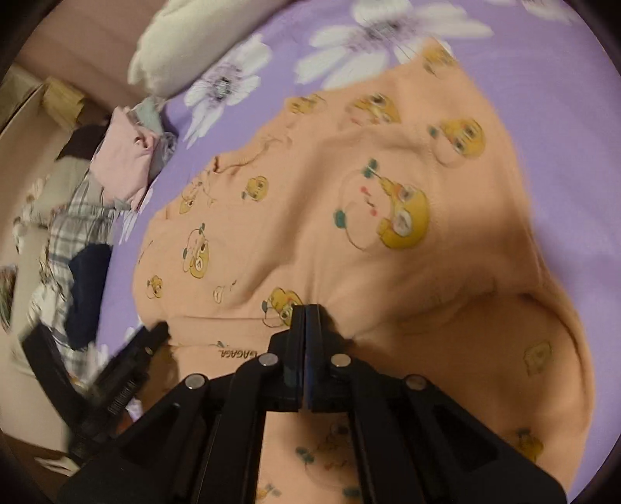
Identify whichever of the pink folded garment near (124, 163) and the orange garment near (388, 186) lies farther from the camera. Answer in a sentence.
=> Of the two, the pink folded garment near (124, 163) and the orange garment near (388, 186), the farther is the pink folded garment.
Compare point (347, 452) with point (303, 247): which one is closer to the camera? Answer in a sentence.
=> Depth-wise, of point (347, 452) and point (303, 247), the nearer is point (347, 452).
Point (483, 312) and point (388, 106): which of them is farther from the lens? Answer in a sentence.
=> From the camera's viewpoint, the farther of point (483, 312) and point (388, 106) is point (388, 106).
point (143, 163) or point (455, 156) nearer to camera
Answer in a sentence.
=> Comparing point (143, 163) and point (455, 156), the smaller distance from the camera belongs to point (455, 156).
